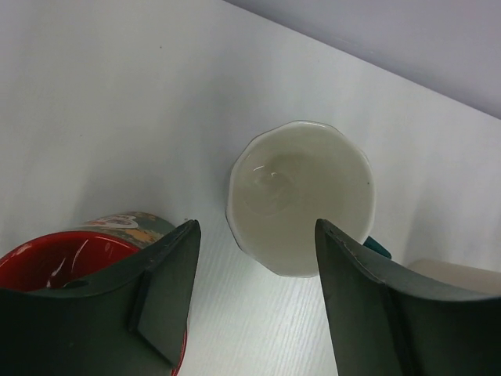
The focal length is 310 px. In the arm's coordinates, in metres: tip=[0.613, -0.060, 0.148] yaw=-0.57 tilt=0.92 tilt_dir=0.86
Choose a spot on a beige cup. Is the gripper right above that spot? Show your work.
Beige cup: at (275, 195)
Spot straight below the gripper: (232, 215)
Gap right in the picture: about 0.036 m
Gap up in the picture: about 0.017 m
Picture right, in the arm's axes = (cos(yaw), sin(yaw)) = (cos(-0.57), sin(-0.57)) = (0.842, -0.540)
Picture up, in the arm's axes = (-sin(yaw), cos(yaw)) = (0.540, 0.842)
Move = gap right * picture right + gap up * picture up = 0.036 * (0.842, -0.540) + 0.017 * (0.540, 0.842) = (0.039, -0.005) m
Target = tip + move = (0.613, -0.060) + (0.039, -0.005) = (0.652, -0.065) m
Distance to move = sqrt(0.039^2 + (-0.005)^2) = 0.039 m
Lined up (within 0.02 m)? 0.039 >= 0.02, so no
